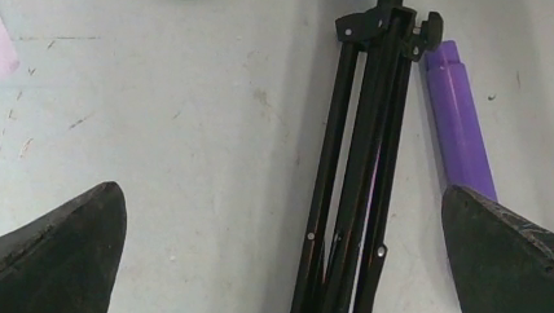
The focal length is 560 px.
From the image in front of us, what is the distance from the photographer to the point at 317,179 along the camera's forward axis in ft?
1.246

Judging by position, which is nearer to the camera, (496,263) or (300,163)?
(496,263)

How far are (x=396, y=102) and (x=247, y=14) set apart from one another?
12.3 cm

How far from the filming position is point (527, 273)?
9.6 cm

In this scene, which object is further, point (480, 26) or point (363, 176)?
point (480, 26)

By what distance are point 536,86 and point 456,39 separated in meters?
0.114

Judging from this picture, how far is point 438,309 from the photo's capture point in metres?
0.441

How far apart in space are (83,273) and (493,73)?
0.467m

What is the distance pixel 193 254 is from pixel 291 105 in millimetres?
124

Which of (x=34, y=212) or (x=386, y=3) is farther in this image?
(x=386, y=3)

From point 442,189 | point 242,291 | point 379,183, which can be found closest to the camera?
point 242,291

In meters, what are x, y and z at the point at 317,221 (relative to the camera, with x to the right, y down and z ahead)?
(0.027, 0.043, 0.369)

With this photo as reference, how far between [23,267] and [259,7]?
319 millimetres

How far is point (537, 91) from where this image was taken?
53.6 cm

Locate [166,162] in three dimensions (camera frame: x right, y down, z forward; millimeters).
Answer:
(-68, 3, 342)

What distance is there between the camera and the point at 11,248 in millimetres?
99

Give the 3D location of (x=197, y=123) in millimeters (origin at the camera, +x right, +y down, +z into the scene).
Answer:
(-51, -21, 355)

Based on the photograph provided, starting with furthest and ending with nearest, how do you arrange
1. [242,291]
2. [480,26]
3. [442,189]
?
[480,26], [442,189], [242,291]

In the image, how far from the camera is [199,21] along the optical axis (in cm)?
36.3

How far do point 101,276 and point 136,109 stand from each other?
8.51 inches

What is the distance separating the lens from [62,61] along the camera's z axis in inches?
12.52

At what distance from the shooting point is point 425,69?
462 millimetres

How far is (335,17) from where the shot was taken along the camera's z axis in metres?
0.421
